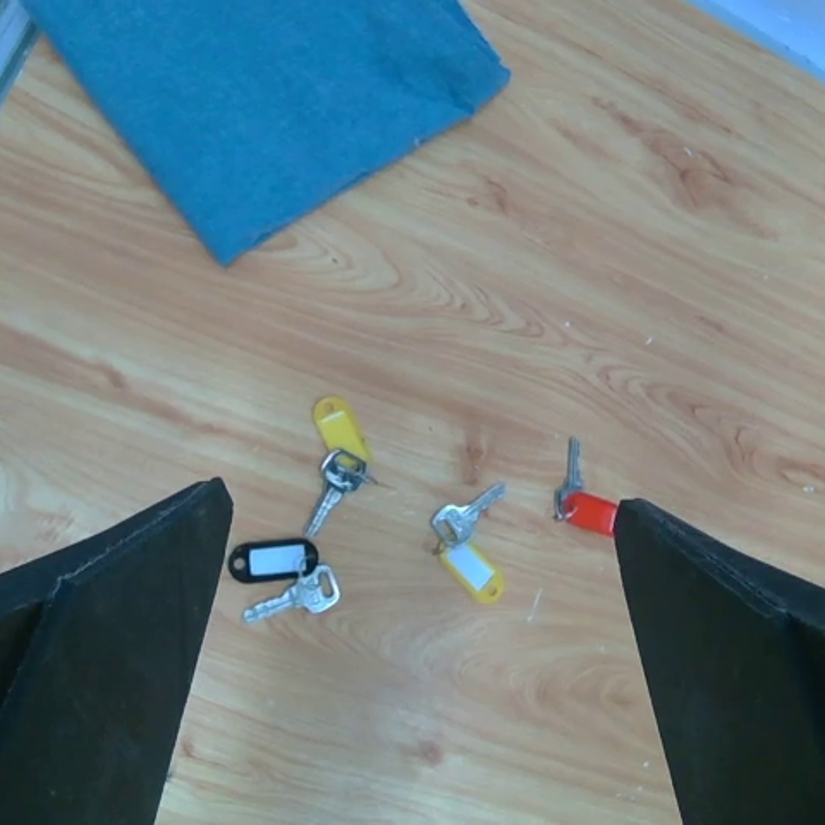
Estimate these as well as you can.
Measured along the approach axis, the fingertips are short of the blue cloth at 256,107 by 31.2 centimetres.
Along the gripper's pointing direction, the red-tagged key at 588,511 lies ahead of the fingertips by 15.2 centimetres.
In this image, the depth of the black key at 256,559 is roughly 36.7 centimetres.
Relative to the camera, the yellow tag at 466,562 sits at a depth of 40.3 centimetres.
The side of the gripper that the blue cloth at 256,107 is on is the left.
